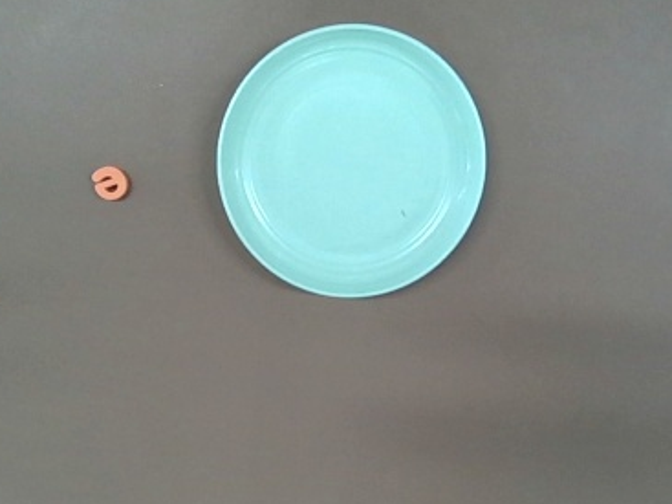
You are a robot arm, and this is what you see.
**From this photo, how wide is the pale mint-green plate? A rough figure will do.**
That'd be about 20 cm.

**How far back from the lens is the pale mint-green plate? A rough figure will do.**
Estimated at 54 cm.

